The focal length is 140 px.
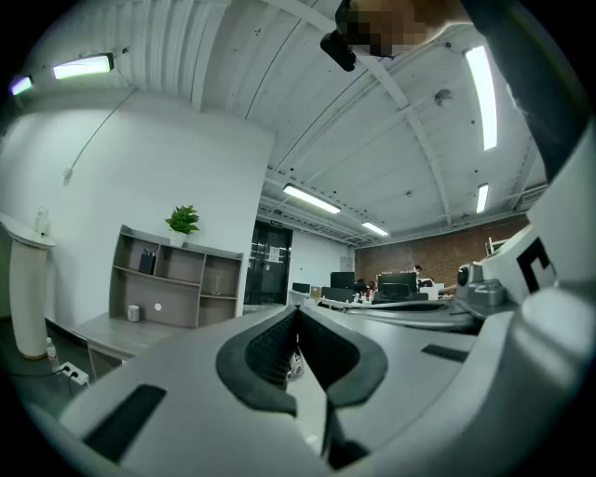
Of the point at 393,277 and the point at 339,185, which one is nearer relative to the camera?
the point at 393,277

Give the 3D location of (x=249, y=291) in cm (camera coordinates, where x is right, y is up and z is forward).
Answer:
(-129.7, -138.6, 349.7)

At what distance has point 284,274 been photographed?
417.6 centimetres

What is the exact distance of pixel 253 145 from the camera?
131.9 centimetres

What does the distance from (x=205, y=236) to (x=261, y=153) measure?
1.041 metres

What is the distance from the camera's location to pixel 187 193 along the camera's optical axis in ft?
2.970

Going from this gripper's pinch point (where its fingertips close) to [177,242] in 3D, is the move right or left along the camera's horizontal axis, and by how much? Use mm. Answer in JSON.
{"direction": "left", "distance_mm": 790}

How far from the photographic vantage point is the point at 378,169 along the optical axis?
6.387 ft

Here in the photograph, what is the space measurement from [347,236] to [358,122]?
3.996m

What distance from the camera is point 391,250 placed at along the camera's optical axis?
14.792 ft

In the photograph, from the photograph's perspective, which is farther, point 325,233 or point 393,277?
point 325,233

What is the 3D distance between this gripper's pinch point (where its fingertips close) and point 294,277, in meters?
4.228

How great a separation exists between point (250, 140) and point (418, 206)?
3.661 meters

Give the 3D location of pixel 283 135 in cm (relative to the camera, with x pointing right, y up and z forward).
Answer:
(-18.9, 136.8, 159.9)

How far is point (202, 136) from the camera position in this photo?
1.013m

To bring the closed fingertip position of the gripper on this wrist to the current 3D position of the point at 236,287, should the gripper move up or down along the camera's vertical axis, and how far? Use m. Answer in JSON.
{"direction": "down", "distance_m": 0.300}

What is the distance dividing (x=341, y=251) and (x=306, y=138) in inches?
174.09

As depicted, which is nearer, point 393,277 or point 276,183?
point 393,277

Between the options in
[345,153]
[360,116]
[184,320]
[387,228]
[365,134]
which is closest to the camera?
[184,320]

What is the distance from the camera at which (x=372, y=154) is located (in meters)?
1.695

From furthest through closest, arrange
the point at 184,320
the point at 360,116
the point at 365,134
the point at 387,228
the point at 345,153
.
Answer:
the point at 387,228
the point at 345,153
the point at 365,134
the point at 360,116
the point at 184,320

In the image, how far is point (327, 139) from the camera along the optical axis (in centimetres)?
159.6

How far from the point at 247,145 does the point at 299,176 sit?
1246 millimetres

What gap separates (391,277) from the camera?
184.6 cm

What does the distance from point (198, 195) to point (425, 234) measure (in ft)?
18.447

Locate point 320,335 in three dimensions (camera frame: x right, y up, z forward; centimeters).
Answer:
(1.5, -6.2, 7.9)

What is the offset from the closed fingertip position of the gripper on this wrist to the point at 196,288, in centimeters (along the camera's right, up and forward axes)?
(-72.4, -29.6, 73.1)
